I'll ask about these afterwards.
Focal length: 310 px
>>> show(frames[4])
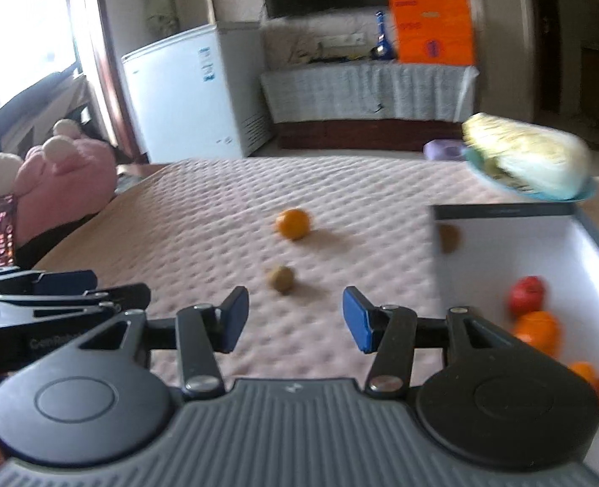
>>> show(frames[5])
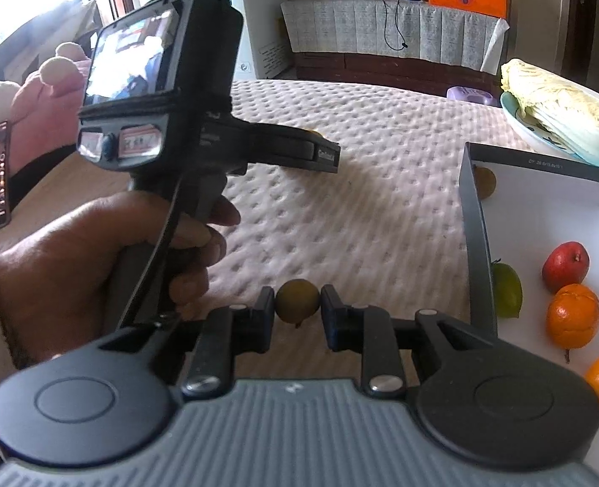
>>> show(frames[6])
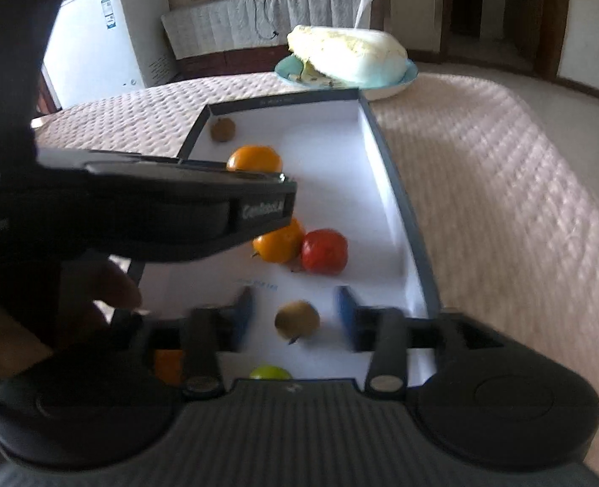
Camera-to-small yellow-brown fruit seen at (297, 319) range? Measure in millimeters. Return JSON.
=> {"value_mm": 168}
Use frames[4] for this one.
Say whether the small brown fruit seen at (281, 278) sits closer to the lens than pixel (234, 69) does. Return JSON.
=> {"value": true}
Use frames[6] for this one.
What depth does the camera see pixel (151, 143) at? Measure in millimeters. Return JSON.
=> {"value_mm": 359}
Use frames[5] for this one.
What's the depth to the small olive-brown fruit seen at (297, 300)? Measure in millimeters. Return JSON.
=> {"value_mm": 130}
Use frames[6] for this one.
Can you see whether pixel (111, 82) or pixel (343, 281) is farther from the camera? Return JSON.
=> {"value": "pixel (111, 82)"}
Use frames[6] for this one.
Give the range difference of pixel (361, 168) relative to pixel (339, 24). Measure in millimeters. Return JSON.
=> {"value_mm": -1056}
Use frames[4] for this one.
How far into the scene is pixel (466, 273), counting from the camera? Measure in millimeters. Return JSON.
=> {"value_mm": 247}
